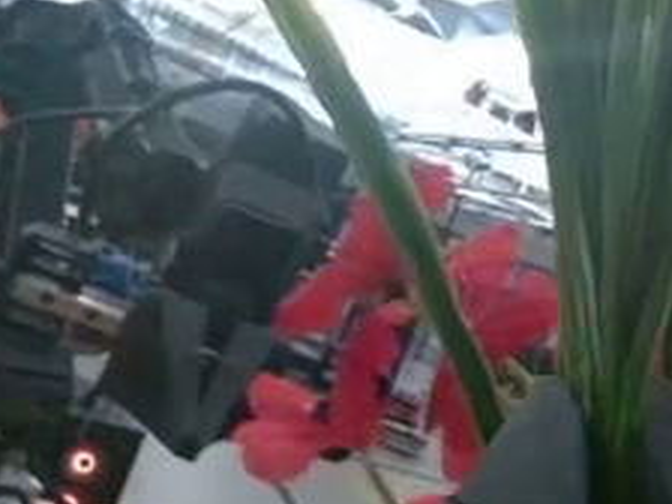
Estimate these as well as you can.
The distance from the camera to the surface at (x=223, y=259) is 0.493 meters.
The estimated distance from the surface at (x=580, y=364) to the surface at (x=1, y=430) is 0.652 meters.
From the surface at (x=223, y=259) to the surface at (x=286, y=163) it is 0.067 meters.
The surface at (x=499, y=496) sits 0.073 meters from the camera.
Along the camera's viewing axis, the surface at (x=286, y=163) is 0.526 meters out.
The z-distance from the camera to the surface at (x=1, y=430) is 0.696 meters.
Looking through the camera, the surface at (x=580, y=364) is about 0.102 meters away.
